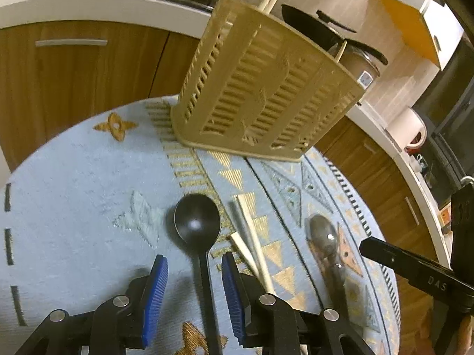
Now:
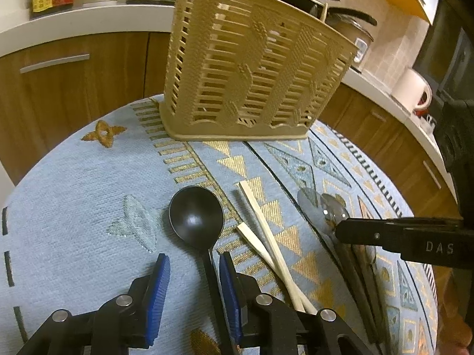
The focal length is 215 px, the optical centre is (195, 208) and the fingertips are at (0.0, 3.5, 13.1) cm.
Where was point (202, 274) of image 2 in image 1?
[197, 273]
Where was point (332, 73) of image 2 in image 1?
[336, 109]
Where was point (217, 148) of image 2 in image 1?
[220, 159]
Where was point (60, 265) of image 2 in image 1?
[65, 250]
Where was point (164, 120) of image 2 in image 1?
[174, 124]
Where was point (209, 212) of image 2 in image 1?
[209, 218]
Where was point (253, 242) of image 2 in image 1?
[243, 250]
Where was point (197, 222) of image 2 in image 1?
[197, 226]
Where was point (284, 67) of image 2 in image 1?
[296, 98]
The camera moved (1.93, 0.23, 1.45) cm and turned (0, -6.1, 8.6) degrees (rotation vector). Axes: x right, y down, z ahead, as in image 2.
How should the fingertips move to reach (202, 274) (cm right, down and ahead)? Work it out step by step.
Match in image 1: (197, 273)
Lens distortion: small
Without the rotation = (197, 273) rotated by (0, 6.1, -8.6) degrees = (230, 271)
Disparity in x = 230 - 202 = 28 px
Pixels from centre = 230 - 195 = 35 px
Depth = (focal length · move right - pixels from centre · move ahead) / disparity = (215 · 1.93 - 35 · 1.45) / 28 = (414.95 - 50.75) / 28 = 364.2 / 28 = 13.0 cm
Right of the camera = (x - centre x) · depth / focal length = (202 - 195) · 13.0 / 215 = 0.4 cm
Down from the camera = (y - centre y) · depth / focal length = (274 - 208) · 13.0 / 215 = 4.0 cm
Offset = (right, down, depth) - fingertips = (0.4, 4.0, 13.0) - (0.0, 3.5, 13.1) = (0.4, 0.5, -0.1) cm
Between the fingers? yes
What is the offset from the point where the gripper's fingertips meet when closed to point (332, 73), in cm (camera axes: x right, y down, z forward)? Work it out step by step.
Match in image 1: (336, 109)
Lens distortion: too large to triangulate
Estimated depth ≈ 15.6 cm
Right of the camera ≈ 14.2 cm
Down from the camera ≈ -14.0 cm
Offset = (right, down, depth) - fingertips = (14.2, -14.0, 15.6) - (0.0, 3.5, 13.1) = (14.2, -17.5, 2.5) cm
Between the fingers? no
